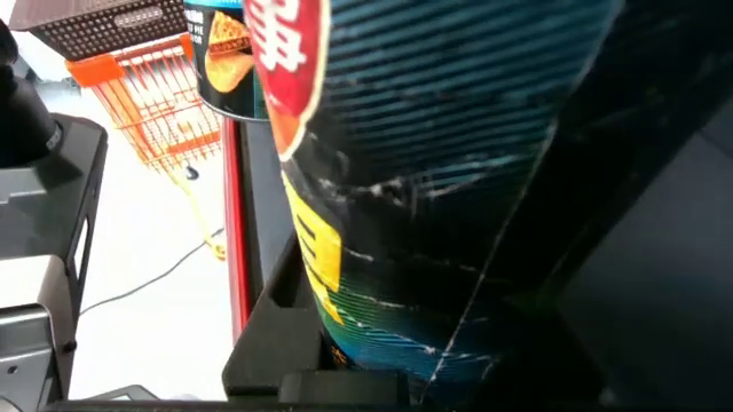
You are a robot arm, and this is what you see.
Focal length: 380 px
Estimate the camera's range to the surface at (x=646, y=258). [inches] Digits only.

7.8

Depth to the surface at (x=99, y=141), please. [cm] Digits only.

44.1

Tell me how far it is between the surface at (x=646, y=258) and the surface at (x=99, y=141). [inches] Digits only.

21.1

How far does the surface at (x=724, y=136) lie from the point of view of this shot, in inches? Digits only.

8.1

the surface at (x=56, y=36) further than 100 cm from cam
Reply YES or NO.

NO

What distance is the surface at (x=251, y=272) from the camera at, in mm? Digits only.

205

